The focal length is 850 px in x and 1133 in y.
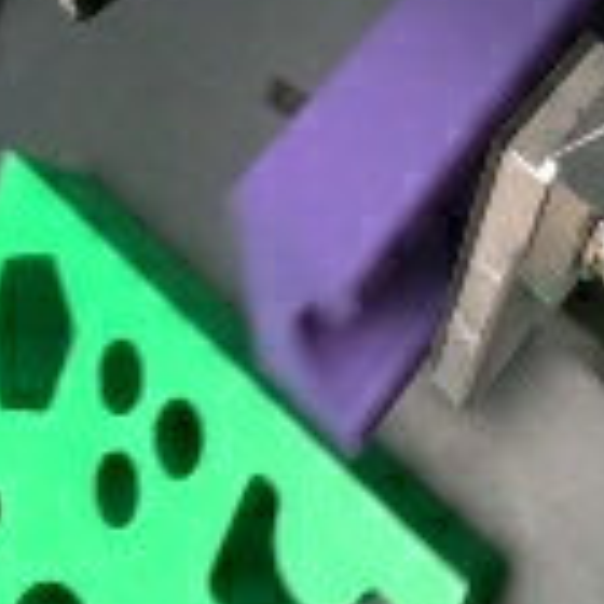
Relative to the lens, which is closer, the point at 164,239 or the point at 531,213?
the point at 531,213

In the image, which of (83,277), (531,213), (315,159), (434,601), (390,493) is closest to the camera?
(531,213)

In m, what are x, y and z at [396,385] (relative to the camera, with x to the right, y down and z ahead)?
(0.024, 0.016, 0.221)

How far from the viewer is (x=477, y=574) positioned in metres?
0.267

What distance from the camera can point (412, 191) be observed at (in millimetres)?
185

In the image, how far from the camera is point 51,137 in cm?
40.4

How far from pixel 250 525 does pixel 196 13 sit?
0.562 ft

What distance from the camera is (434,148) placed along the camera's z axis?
0.189 meters

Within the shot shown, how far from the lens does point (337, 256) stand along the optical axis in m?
0.179

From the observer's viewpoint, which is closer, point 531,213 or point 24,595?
point 531,213

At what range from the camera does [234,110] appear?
35.7 centimetres

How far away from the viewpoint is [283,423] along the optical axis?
0.927ft

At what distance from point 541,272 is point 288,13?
0.245m

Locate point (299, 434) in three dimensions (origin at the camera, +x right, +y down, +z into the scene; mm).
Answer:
(-1, 33, 280)

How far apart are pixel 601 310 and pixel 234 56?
167 millimetres

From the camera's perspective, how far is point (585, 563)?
28.5 cm

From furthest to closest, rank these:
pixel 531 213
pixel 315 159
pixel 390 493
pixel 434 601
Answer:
pixel 390 493
pixel 434 601
pixel 315 159
pixel 531 213

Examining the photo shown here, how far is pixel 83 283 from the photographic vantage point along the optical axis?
12.78 inches

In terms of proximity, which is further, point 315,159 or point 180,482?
point 180,482

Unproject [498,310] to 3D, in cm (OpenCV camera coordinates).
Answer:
(3.0, 0.1, 13.2)

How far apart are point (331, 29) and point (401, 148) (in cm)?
16.0

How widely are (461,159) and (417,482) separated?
0.137 meters
